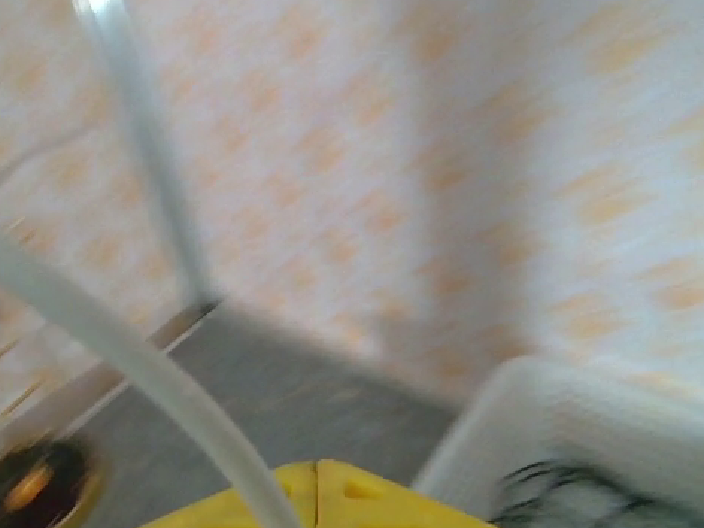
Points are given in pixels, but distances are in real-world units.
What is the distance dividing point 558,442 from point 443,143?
319 mm

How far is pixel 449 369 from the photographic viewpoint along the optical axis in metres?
0.689

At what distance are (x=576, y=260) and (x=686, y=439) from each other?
18.0cm

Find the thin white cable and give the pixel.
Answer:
[179, 396]

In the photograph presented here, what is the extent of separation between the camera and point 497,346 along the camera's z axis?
2.046 feet

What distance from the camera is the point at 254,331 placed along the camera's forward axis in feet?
2.747

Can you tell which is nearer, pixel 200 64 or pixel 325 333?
pixel 200 64

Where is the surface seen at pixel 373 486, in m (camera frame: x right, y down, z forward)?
(0.003, 0.031, 0.081)

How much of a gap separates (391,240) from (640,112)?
27.9cm

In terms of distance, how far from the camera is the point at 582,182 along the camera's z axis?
472 mm

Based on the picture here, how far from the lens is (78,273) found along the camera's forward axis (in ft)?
2.501

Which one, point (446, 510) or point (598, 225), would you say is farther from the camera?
point (598, 225)

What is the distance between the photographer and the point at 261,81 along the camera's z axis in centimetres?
62.0

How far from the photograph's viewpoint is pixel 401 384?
2.356 ft

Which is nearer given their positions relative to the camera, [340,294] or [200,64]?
[200,64]

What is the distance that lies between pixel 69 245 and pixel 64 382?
19.7 centimetres

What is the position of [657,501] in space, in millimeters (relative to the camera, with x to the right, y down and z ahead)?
(277, 216, 539)

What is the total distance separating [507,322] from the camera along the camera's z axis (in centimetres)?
59.7
